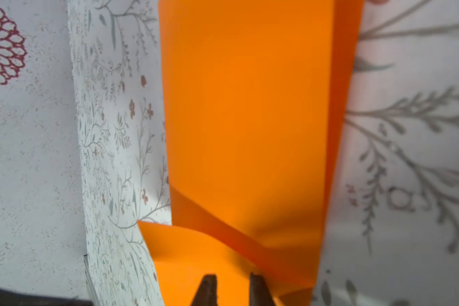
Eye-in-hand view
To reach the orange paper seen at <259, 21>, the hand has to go right.
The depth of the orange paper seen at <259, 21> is 80 millimetres.
